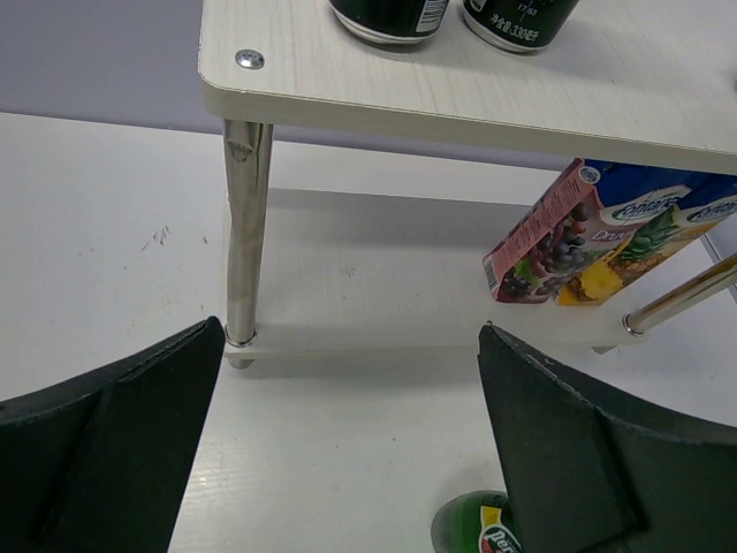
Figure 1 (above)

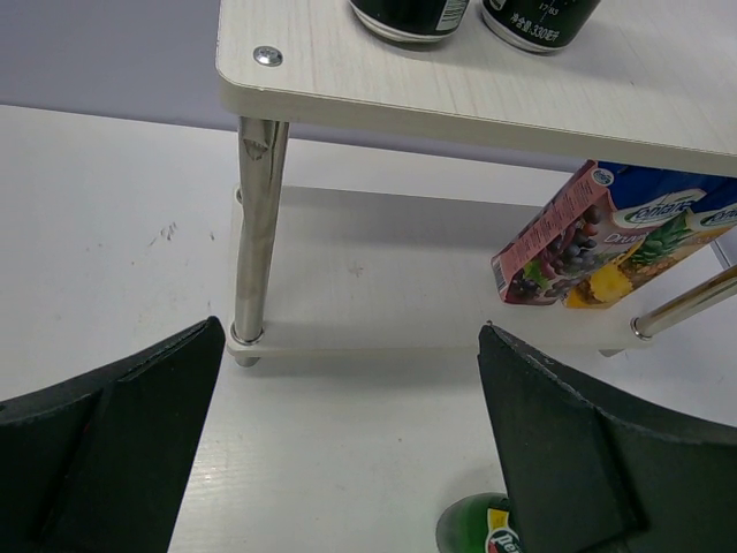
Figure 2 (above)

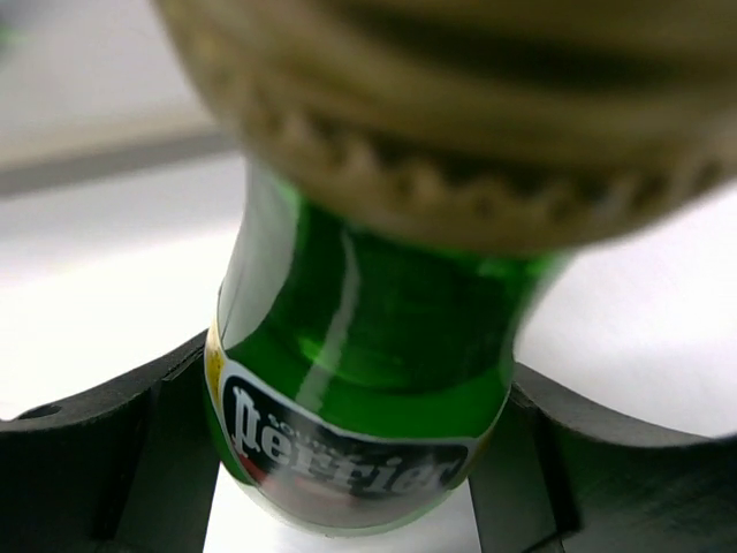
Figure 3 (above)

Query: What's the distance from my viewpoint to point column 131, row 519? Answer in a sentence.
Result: Its depth is about 0.077 m.
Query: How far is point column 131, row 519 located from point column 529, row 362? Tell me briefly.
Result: ~0.183 m
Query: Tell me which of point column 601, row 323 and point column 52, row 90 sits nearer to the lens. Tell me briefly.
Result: Point column 52, row 90, I think.
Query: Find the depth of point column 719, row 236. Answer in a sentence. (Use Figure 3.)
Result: The depth is 0.237 m.
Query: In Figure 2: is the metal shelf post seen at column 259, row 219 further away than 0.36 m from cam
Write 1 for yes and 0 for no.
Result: 0
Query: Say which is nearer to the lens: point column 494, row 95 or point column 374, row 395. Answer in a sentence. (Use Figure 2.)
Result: Point column 494, row 95 is the nearer one.
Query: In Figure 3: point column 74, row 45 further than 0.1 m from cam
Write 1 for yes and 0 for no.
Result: 1
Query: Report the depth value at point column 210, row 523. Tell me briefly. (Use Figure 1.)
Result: Looks like 0.395 m.
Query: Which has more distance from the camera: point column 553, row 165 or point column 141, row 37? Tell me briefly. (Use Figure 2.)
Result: Probably point column 553, row 165.
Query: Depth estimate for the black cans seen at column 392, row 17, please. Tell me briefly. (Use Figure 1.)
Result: Depth: 0.196 m.
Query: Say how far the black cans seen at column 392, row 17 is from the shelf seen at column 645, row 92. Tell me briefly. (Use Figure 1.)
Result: Somewhere around 0.162 m.
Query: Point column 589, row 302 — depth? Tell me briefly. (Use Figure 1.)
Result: Around 0.525 m.
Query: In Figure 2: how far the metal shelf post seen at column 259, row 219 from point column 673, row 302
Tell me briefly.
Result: Just about 0.468 m.
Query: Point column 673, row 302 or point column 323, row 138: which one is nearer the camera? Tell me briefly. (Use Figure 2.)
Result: Point column 673, row 302, by the look of it.
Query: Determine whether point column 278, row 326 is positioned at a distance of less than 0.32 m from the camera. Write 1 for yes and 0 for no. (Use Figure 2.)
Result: 0
